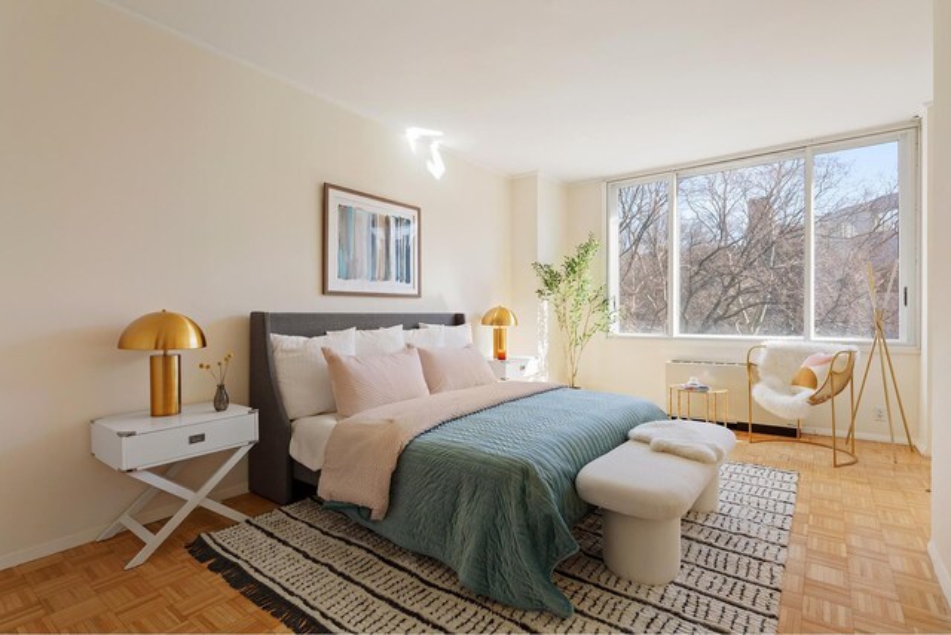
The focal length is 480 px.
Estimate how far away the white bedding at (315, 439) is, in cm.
268.9
